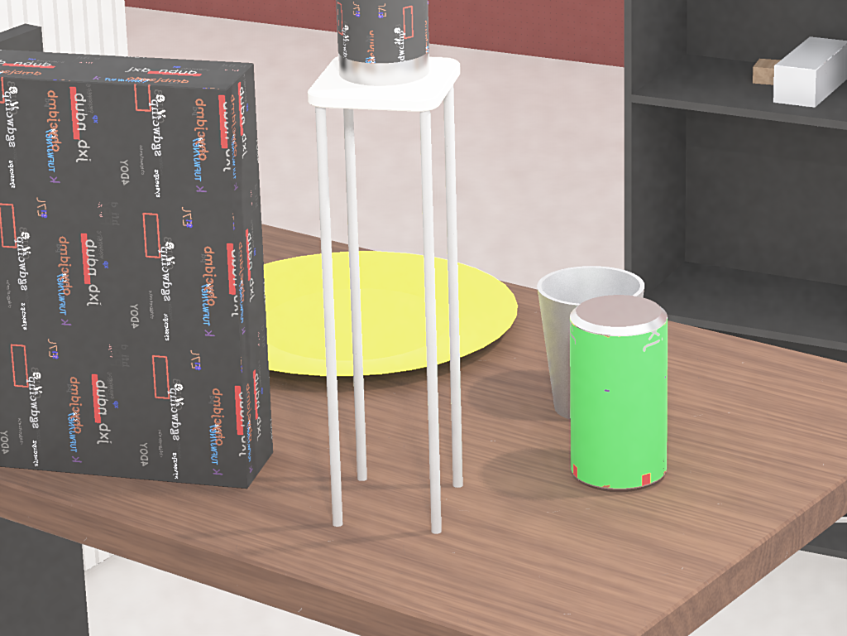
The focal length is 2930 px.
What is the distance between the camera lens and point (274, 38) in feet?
18.25

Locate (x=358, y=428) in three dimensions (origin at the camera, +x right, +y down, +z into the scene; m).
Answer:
(-0.045, 0.076, 2.019)

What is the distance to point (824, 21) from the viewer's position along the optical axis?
346.7cm

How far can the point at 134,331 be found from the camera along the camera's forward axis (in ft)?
6.57

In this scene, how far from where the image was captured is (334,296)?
2.34m

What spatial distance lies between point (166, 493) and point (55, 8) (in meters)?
1.36

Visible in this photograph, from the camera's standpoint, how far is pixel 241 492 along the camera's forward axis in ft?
6.63

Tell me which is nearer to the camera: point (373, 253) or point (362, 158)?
point (373, 253)

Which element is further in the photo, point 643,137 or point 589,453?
point 643,137

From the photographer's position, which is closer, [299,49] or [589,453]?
[589,453]

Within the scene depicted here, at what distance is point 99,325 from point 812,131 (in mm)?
1681

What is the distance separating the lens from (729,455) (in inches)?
81.01

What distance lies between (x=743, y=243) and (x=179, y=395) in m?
1.71

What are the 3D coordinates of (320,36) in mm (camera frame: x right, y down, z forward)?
(-195, -533, 5566)

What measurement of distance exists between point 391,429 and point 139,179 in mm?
286

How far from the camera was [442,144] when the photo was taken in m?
4.97

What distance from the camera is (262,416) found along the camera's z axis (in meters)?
2.05
